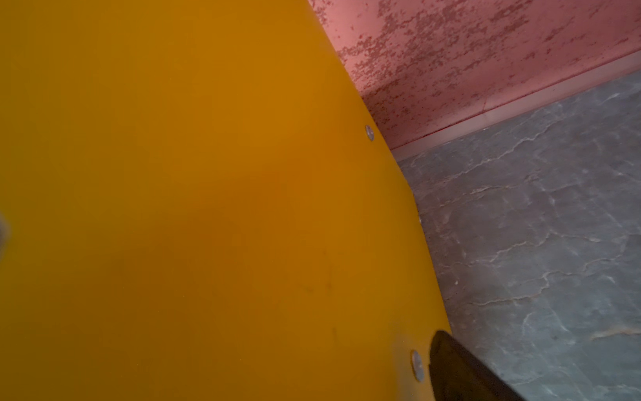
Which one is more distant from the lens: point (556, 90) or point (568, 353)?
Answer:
point (556, 90)
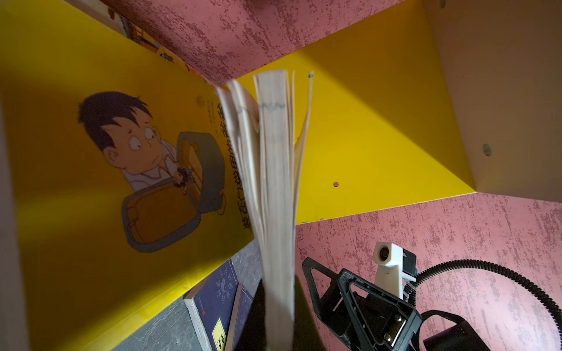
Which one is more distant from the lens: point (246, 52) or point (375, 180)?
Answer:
point (246, 52)
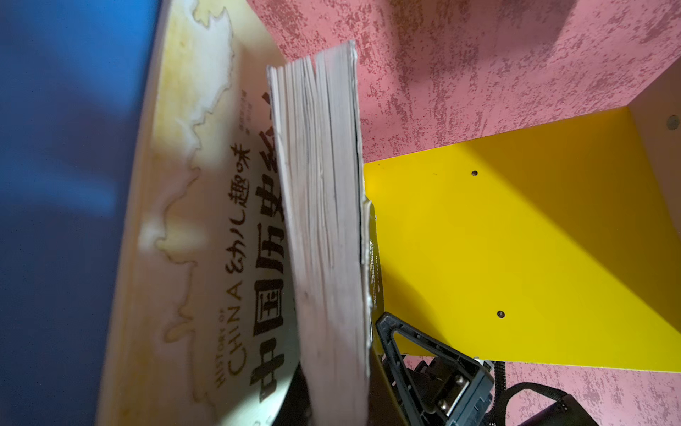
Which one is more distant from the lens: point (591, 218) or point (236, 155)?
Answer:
point (591, 218)
